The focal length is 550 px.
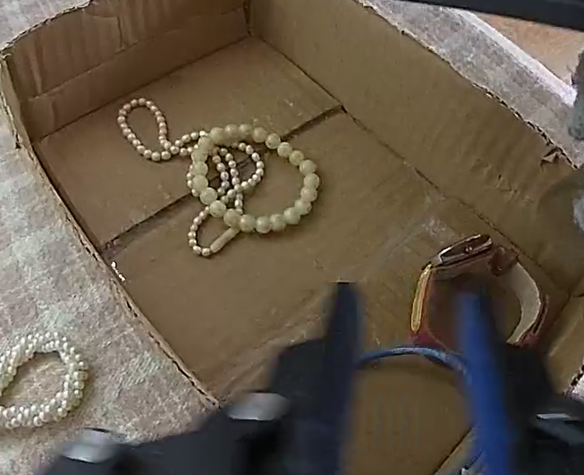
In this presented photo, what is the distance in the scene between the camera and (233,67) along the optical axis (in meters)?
0.309

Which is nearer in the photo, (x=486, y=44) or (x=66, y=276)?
(x=66, y=276)

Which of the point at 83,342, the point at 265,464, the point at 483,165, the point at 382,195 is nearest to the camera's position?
the point at 265,464

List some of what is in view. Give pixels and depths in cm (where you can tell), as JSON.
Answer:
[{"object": "watch", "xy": [469, 269], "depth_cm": 23.4}, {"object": "cream bead bracelet", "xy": [273, 207]}, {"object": "thin pearl necklace", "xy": [147, 133]}, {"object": "cardboard box", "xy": [66, 63], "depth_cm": 25.4}, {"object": "blue bangle", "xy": [406, 429]}]

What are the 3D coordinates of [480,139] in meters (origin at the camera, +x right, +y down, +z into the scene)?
(0.089, -0.046, 0.247)

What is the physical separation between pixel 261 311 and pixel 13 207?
0.138m

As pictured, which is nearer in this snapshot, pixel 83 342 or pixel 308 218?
pixel 83 342

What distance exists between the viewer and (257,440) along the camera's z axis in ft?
0.259

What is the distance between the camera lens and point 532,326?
0.707 feet

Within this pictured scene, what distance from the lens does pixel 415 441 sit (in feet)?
0.676

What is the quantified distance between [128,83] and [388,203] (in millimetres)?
155

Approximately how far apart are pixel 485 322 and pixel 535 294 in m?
0.136

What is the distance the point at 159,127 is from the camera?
279 mm

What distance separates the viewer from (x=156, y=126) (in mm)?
280

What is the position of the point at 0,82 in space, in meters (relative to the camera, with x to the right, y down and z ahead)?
(-0.128, -0.059, 0.206)

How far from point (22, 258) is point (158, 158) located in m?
0.084

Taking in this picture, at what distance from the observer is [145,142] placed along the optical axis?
27.3 centimetres

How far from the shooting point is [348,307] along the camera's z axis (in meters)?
0.113
